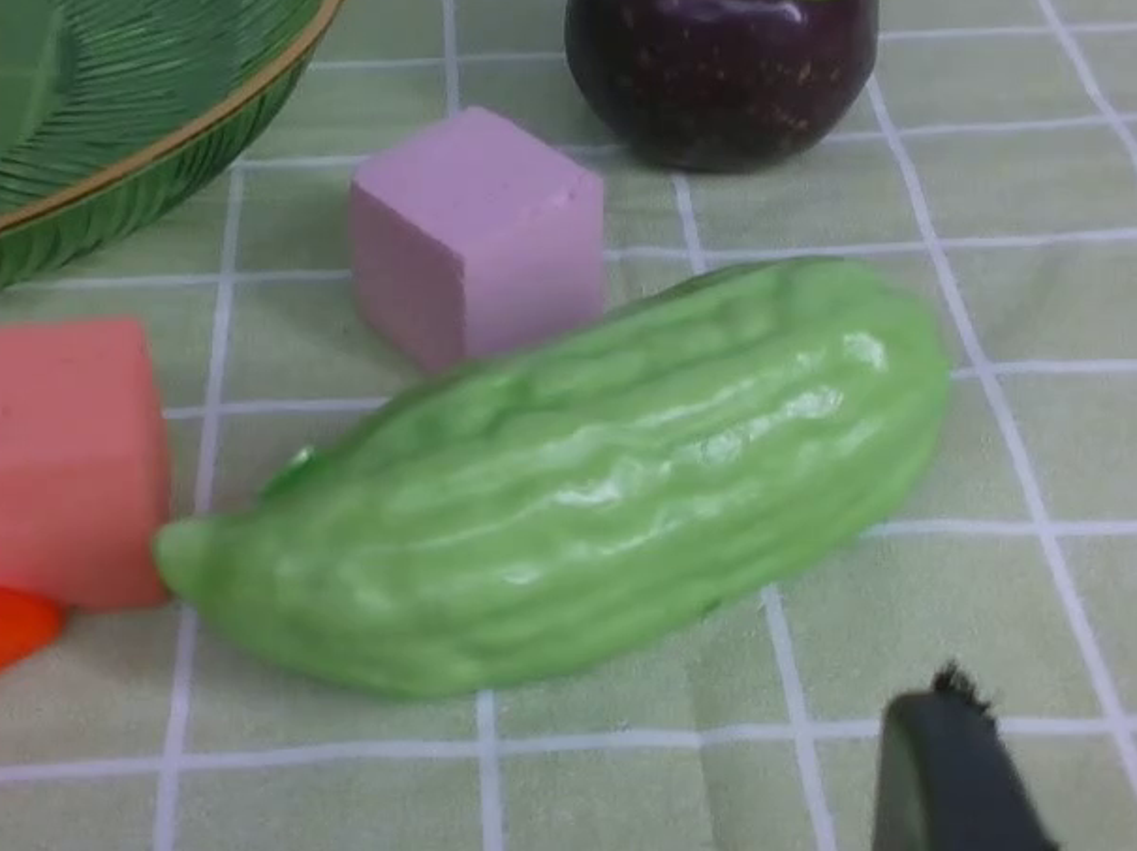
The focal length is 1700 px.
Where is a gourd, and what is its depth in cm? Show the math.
Pixel: (619, 474)
Endpoints: (227, 640), (942, 345)
Apparent size = √((942 - 227)² + (640 - 345)²) = 773 px
Actual size ≈ 12.3 cm
Distance from the camera = focal length · actual size / apparent size = 1700 · 12.3 / 773 = 27.1 cm
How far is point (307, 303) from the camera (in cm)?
34.6
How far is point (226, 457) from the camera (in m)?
0.31
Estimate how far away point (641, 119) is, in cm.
35.8
